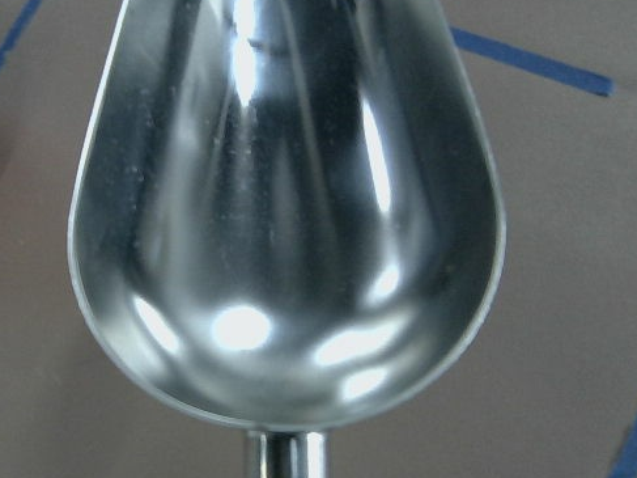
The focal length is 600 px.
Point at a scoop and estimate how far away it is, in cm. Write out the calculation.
Position in the image: (287, 223)
Endpoints: (76, 294), (492, 294)
Size in the image = 492 - 76 = 416 px
Physical size ≈ 7.8 cm
Depth = focal length × physical size / size in the image = 600 × 7.8 / 416 = 11.2 cm
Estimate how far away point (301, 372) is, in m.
0.111
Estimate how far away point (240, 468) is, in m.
0.298
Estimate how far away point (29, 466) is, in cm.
31.8
